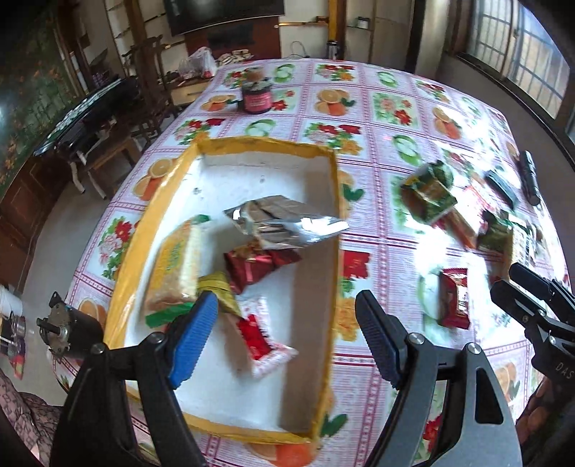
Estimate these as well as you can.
The extra depth of the spot at pixel (370, 102) over the yellow-rimmed box near (321, 281) is 157 millimeters.
The photo places the spot at pixel (439, 141) at a depth of 309 millimeters.
In the depth comparison of the spot at pixel (401, 63) and the spot at pixel (440, 139), the closer one is the spot at pixel (440, 139).
The camera's distance to the spot at pixel (125, 310) comes out to 156 millimeters.
